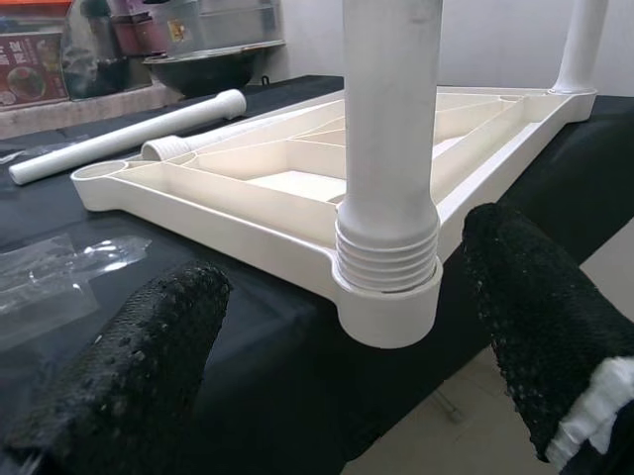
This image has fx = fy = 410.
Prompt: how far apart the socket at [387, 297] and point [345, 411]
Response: About 0.121 meters

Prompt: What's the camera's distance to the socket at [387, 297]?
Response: About 0.176 meters

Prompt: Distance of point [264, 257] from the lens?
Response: About 0.256 meters

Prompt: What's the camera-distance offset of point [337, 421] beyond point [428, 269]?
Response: About 0.080 meters

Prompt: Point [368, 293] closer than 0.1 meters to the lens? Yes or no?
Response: No

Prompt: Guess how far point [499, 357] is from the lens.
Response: About 0.079 meters

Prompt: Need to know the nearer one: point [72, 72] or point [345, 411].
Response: Point [345, 411]

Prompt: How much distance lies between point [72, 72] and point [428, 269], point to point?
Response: About 1.397 meters

